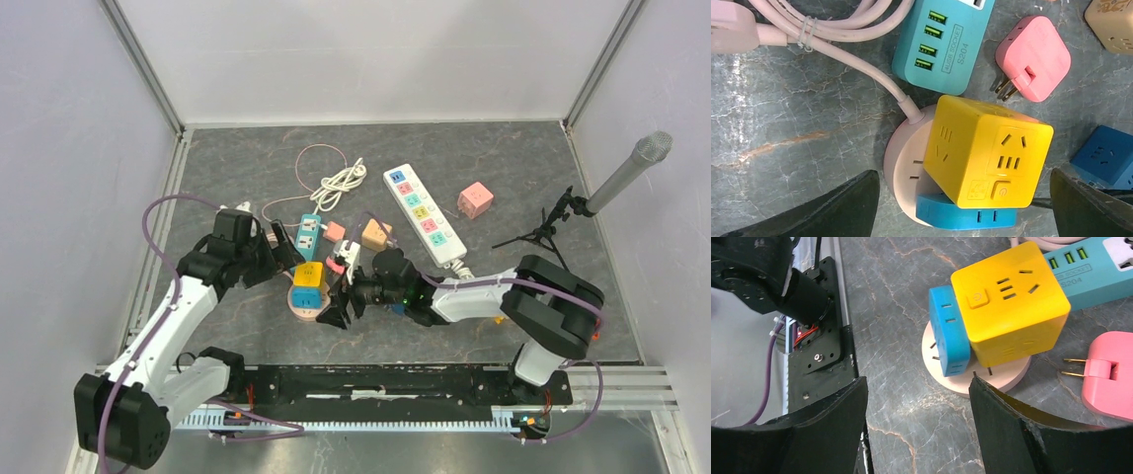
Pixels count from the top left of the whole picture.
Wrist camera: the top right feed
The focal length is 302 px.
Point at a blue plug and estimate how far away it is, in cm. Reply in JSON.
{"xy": [966, 217], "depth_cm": 18.8}
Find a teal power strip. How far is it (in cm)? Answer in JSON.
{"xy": [949, 26], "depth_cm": 19.8}
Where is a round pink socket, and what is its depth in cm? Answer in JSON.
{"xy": [902, 167], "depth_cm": 21.8}
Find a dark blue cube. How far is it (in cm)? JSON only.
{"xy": [1113, 157], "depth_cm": 31.3}
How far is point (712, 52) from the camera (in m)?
0.16
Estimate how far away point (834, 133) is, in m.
0.22
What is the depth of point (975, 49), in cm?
21.3
